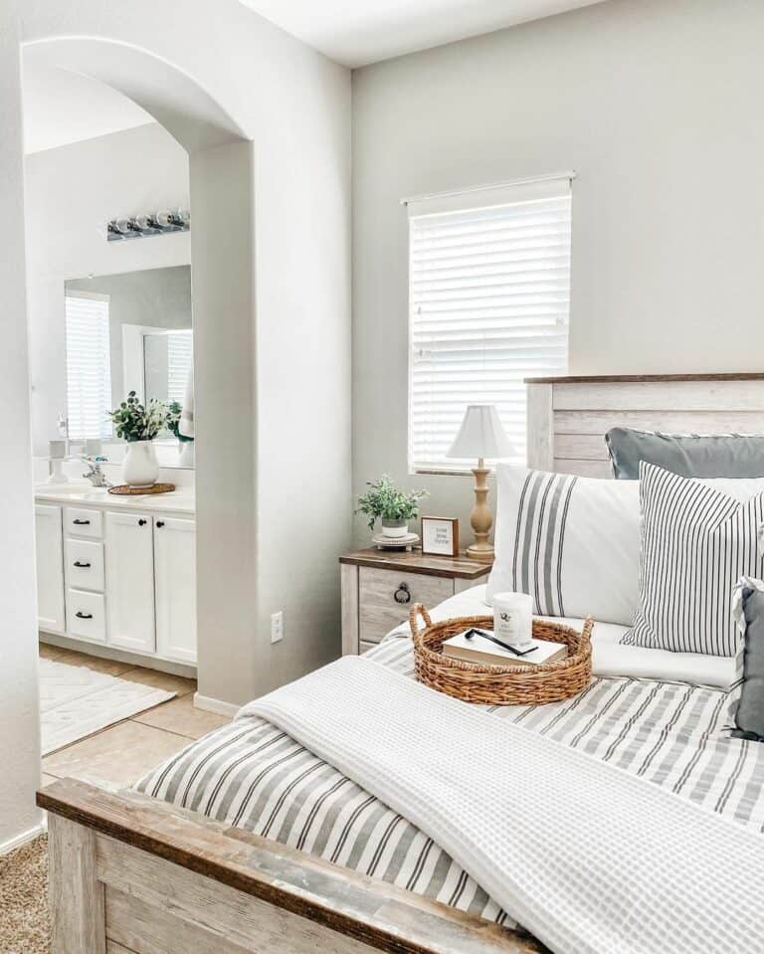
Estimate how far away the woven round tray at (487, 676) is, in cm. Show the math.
Edges: (413, 651), (592, 667)
True span ≈ 35.5 cm
Span in pixels = √((592 - 413)² + (667 - 651)²) = 180 px
Focal length ≈ 790 px
Depth = focal length · true span / span in pixels = 790 · 35.5 / 180 = 155.8 cm
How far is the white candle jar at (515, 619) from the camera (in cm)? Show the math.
Edges: (512, 592), (512, 645)
True span ≈ 11.7 cm
Span in pixels = 645 - 592 = 53 px
Depth = focal length · true span / span in pixels = 790 · 11.7 / 53 = 174.4 cm
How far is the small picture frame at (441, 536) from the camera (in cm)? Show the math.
Edges: (440, 517), (440, 556)
True span ≈ 15.5 cm
Span in pixels = 556 - 517 = 39 px
Depth = focal length · true span / span in pixels = 790 · 15.5 / 39 = 314.0 cm
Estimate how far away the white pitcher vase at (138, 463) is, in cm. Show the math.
Edges: (140, 440), (140, 486)
True span ≈ 22.7 cm
Span in pixels = 486 - 440 = 46 px
Depth = focal length · true span / span in pixels = 790 · 22.7 / 46 = 389.8 cm
